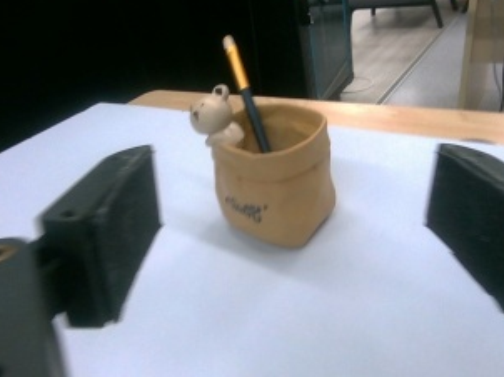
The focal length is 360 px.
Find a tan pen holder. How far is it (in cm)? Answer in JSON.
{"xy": [274, 177], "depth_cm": 21.4}
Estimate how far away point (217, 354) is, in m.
0.195
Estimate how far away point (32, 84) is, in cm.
108.8
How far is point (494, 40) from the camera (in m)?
1.264
